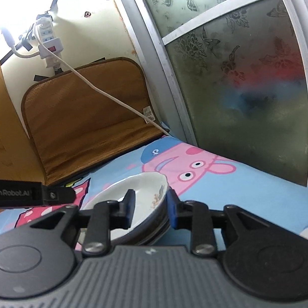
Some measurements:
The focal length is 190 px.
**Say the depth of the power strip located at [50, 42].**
Depth: 37.3 centimetres.

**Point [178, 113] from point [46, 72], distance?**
Straight line: 43.0 centimetres.

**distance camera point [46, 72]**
44.1 centimetres from the camera.

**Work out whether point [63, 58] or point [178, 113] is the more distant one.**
Farther: point [178, 113]

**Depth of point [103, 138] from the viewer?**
I'd say 53.3 centimetres.

